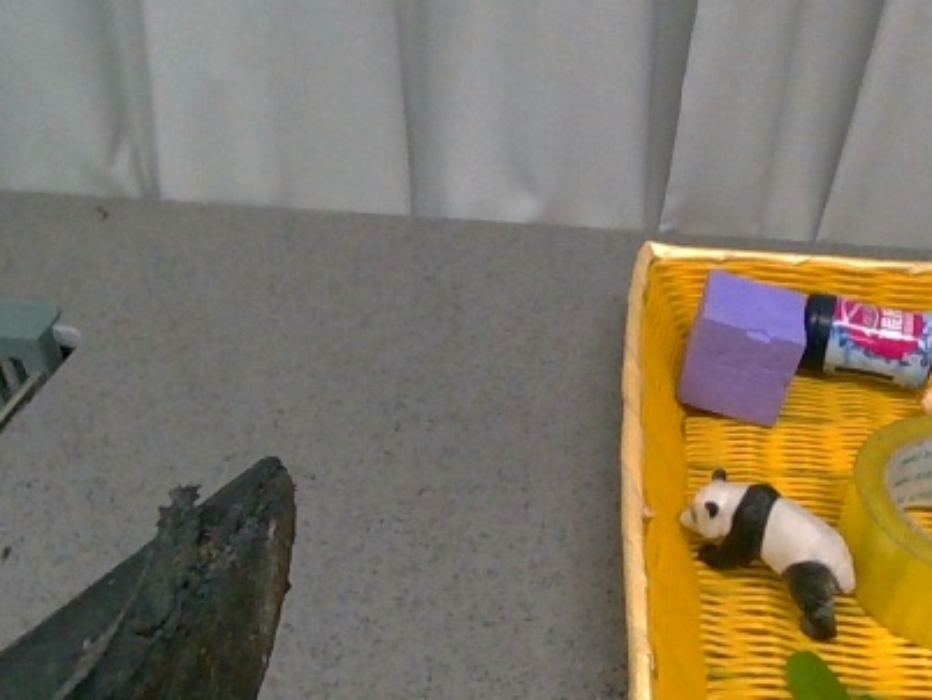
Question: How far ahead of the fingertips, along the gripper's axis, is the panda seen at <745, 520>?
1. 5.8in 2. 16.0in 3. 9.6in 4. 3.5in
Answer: 3

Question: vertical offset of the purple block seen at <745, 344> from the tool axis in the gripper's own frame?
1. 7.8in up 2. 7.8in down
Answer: 2

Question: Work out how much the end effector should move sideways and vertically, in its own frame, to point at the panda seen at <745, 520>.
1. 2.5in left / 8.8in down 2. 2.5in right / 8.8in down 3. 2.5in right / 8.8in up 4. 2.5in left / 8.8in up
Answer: 2

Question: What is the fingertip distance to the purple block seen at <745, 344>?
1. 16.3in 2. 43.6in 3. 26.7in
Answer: 1

